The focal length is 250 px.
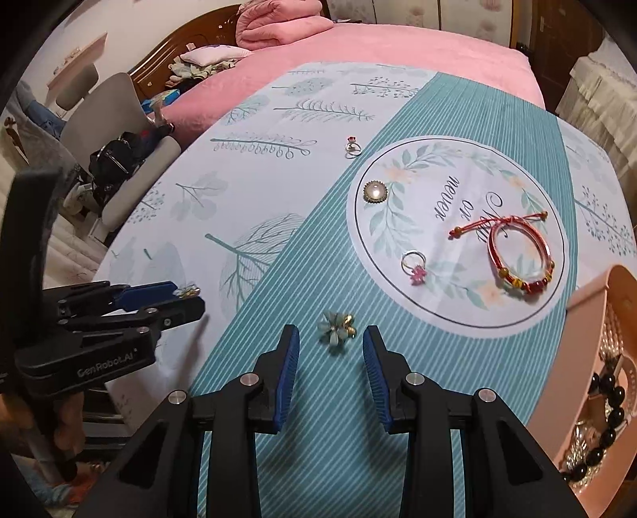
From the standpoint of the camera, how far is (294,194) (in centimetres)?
20.9

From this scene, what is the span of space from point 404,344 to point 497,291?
0.077m

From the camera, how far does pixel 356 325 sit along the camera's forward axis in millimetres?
152

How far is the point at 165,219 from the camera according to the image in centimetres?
24.3

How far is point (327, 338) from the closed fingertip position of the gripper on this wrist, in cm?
2.3

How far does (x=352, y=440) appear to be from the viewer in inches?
4.80

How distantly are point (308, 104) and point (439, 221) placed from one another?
25.8 centimetres

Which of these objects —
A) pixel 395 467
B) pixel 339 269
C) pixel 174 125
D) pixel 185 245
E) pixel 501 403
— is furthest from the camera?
pixel 174 125

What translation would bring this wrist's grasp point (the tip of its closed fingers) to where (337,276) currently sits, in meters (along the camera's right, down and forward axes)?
(0.004, -0.035, 0.039)

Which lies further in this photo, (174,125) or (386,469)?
(174,125)

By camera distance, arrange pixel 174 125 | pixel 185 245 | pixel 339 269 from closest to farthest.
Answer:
pixel 339 269
pixel 185 245
pixel 174 125

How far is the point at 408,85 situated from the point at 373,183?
241 mm

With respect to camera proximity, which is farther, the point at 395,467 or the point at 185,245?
the point at 185,245

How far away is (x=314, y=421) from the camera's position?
0.430ft

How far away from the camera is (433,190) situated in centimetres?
18.3

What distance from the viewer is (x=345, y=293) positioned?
0.162m

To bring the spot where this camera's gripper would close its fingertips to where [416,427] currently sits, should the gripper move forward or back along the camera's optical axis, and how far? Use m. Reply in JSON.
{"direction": "back", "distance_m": 0.070}

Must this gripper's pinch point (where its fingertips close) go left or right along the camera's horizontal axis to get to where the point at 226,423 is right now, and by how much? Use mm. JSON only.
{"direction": "left", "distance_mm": 31}

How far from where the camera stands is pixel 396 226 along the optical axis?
17.6 cm

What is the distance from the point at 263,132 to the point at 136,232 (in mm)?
218

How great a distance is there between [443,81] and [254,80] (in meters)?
0.834

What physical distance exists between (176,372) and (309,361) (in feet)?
0.384

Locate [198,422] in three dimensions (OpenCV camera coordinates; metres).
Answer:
(-0.045, 0.051, 0.064)

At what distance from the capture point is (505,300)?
0.136m

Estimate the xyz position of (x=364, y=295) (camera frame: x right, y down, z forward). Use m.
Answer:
(0.023, 0.014, 0.159)

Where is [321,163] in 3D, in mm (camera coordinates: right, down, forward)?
(-8, -107, 221)

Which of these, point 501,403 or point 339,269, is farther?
point 339,269
